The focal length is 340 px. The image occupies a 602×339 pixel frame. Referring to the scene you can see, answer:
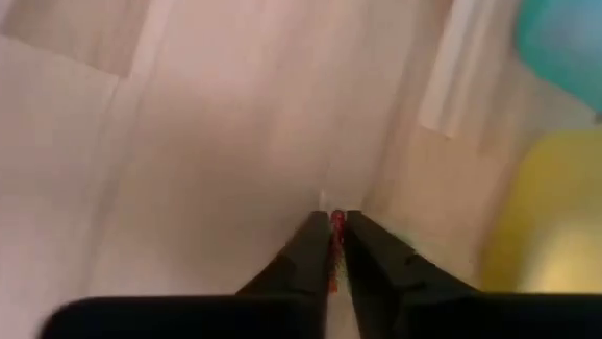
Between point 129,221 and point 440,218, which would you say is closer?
point 129,221

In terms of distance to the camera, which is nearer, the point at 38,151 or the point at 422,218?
the point at 38,151

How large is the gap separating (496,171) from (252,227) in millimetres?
101

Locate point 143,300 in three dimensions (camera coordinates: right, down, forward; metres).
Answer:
(-0.016, 0.014, 0.035)

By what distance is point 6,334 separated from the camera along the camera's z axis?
9.6 cm

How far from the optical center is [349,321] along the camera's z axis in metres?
0.124

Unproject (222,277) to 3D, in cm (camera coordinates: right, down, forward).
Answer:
(-2.6, 3.5, 11.0)

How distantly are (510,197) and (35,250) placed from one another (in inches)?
6.56

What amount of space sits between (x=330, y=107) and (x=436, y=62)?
1.80 inches

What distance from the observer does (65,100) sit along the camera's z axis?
94 mm

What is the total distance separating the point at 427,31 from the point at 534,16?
0.045 meters

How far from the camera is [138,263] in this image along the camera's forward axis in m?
0.103

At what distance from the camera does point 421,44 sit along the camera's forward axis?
12.1 cm

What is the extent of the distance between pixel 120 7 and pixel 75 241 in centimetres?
6.8

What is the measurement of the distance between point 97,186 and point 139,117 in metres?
0.023

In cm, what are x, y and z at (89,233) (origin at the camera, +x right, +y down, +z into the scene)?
(-6.2, 1.8, 9.9)

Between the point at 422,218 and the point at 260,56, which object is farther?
the point at 422,218

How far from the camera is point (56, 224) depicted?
0.096 m

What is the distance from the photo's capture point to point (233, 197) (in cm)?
10.9

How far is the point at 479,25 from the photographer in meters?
0.127

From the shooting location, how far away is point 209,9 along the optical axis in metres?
0.101
